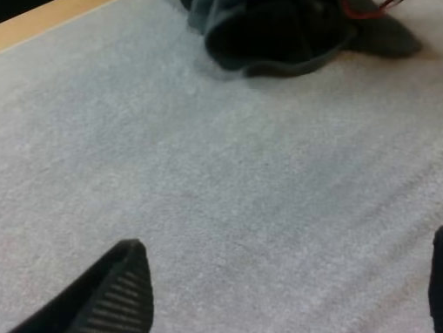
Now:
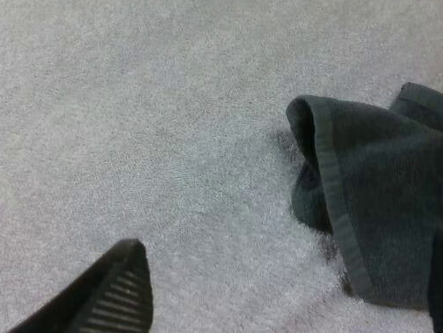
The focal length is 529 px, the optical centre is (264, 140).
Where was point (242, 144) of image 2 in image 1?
[259, 201]
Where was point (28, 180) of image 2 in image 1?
[69, 241]
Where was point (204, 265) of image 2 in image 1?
[226, 314]
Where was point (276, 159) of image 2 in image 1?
[291, 214]
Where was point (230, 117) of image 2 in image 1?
[248, 178]
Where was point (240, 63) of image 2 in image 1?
[257, 130]
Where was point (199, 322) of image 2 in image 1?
out of view
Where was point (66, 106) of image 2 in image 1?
[104, 175]
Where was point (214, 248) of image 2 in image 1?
[235, 297]
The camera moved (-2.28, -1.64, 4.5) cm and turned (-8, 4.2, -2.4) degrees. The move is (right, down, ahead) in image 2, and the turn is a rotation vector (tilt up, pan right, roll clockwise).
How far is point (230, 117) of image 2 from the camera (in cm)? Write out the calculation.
Match in image 1: (248, 178)
Lens distortion: small
Without the rotation = (248, 178) rotated by (8, -4.2, 2.4) degrees = (209, 102)
Shift in x = 209 − 230 = -21 px
Pixels from centre = 209 − 264 = -55 px
Depth = (focal length × move right − pixels from centre × move ahead) / shift = (529 × (-2.28) − (-55) × 4.5) / (-21) = (-1206.12 − (-247.5)) / (-21) = -958.62 / (-21) = 45.6 cm
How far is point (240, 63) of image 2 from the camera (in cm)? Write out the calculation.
Match in image 1: (257, 130)
Lens distortion: small
Without the rotation = (257, 130) rotated by (8, -4.2, 2.4) degrees = (220, 54)
Shift in x = 220 − 240 = -20 px
Pixels from centre = 220 − 264 = -44 px
Depth = (focal length × move right − pixels from centre × move ahead) / shift = (529 × (-2.28) − (-44) × 4.5) / (-20) = (-1206.12 − (-198)) / (-20) = -1008.12 / (-20) = 50.4 cm
